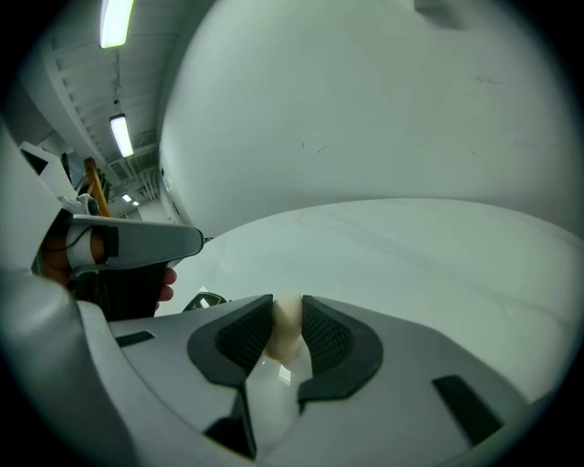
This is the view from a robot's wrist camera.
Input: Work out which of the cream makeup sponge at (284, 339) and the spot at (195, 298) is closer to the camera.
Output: cream makeup sponge at (284, 339)
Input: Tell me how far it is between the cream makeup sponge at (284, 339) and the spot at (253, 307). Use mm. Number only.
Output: 45
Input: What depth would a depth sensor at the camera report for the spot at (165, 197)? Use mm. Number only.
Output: 2769
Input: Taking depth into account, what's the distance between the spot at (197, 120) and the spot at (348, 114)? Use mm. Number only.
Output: 1032
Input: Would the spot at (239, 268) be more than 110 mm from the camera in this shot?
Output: Yep.
